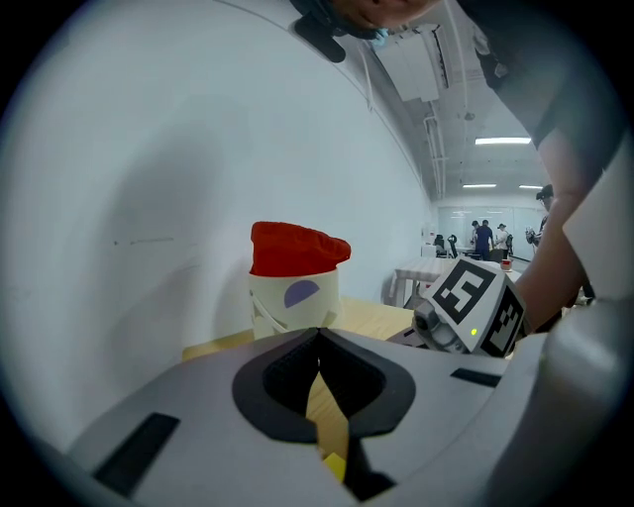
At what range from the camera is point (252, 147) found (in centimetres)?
36.1

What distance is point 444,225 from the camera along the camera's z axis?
4358 mm

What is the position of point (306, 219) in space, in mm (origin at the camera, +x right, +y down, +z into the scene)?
(-39, -124, 524)

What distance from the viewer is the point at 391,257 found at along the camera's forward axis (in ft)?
3.999

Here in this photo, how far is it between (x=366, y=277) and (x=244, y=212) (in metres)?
0.748

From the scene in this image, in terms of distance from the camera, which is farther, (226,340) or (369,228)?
(369,228)

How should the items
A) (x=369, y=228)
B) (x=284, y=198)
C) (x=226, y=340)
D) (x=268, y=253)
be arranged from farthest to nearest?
(x=369, y=228)
(x=284, y=198)
(x=226, y=340)
(x=268, y=253)

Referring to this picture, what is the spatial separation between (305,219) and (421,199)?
300.6cm

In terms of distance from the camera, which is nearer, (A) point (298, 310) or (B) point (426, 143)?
(A) point (298, 310)

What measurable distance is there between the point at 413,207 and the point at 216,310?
2410 mm

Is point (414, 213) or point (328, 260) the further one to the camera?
point (414, 213)

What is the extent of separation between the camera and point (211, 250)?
312 millimetres

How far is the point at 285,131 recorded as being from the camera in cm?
43.0

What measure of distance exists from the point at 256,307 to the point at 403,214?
171.4 cm

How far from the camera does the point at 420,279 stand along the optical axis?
0.936 m

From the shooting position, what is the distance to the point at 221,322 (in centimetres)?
32.7

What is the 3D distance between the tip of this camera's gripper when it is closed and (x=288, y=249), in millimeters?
114

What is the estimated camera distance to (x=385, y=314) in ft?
1.567

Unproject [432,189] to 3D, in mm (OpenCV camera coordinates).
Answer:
(3669, -2065, 3887)

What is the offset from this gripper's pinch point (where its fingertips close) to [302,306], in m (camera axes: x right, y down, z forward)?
(-0.030, 0.023, 0.100)

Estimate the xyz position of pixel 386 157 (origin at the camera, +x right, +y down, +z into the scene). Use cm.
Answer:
(61.0, -85.0, 112.0)

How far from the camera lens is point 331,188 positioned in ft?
2.007

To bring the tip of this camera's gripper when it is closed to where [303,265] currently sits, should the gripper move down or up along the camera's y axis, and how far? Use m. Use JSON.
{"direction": "up", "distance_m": 0.037}

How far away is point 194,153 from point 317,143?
460mm

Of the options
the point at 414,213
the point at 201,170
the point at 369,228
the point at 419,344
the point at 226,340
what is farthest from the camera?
the point at 414,213

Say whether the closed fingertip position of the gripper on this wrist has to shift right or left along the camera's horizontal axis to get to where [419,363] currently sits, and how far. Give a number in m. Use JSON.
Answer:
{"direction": "right", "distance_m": 0.035}

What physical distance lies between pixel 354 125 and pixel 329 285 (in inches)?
39.58
